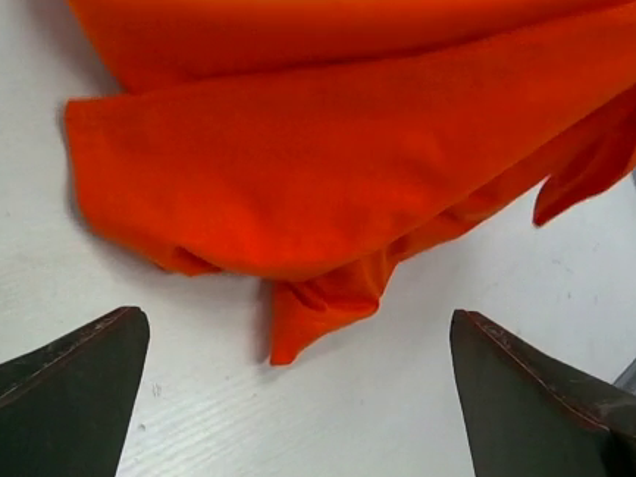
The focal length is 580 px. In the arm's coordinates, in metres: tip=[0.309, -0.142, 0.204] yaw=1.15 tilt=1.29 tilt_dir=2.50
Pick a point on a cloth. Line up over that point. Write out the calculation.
Cloth: pixel (300, 138)
Spot straight below the gripper: (83, 386)
Error right in the picture ≈ 0.066 m
Error up in the picture ≈ 0.120 m
Picture right, in the arm's axes = (cos(yaw), sin(yaw)) = (cos(1.15), sin(1.15)) = (0.408, 0.913)
Picture up, in the arm's axes = (-sin(yaw), cos(yaw)) = (-0.913, 0.408)
Move = error right × picture right + error up × picture up = 0.066 × (0.408, 0.913) + 0.120 × (-0.913, 0.408) = (-0.083, 0.109) m
New position = tip + move = (0.309, -0.142) + (-0.083, 0.109) = (0.226, -0.033) m
Distance to move = √((-0.083)² + 0.109²) = 0.137 m
Lined up before the move (within 0.02 m)? 0.137 ≥ 0.02, so no
